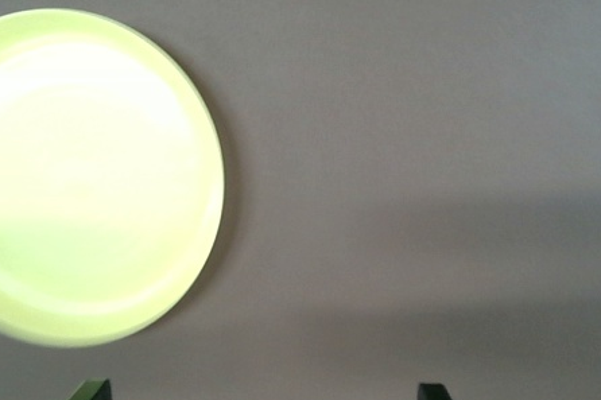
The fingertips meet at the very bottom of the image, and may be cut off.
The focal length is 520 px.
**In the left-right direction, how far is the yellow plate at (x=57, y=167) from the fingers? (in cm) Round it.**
Maybe 13cm left.

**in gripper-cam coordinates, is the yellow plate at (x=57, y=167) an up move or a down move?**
Shift up.

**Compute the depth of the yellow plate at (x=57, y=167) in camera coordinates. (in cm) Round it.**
Depth: 30cm.

